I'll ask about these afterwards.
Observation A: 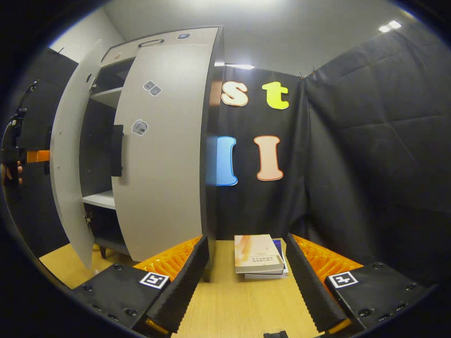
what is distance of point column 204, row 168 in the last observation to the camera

roughly 42.4 centimeters

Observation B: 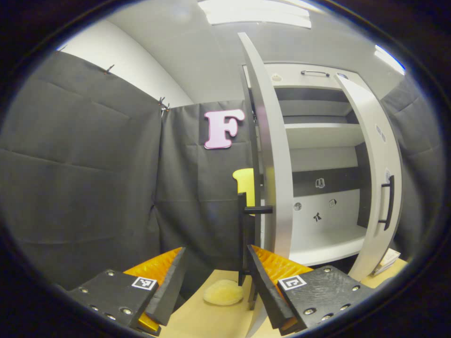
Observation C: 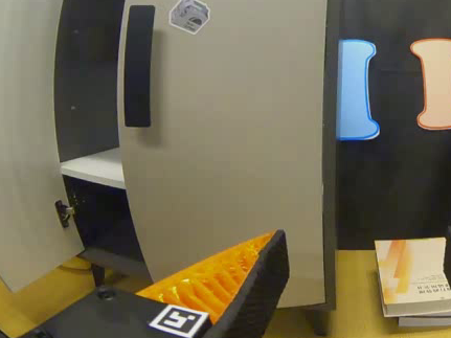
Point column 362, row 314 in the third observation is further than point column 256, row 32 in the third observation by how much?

roughly 21.3 centimeters

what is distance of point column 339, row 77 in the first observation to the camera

roughly 65.3 centimeters

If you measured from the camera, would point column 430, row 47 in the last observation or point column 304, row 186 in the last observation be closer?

point column 304, row 186 in the last observation

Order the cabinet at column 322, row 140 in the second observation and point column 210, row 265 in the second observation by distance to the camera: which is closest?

the cabinet at column 322, row 140 in the second observation

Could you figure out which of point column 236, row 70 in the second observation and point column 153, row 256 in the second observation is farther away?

point column 236, row 70 in the second observation

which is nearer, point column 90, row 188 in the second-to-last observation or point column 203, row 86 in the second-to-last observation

point column 90, row 188 in the second-to-last observation

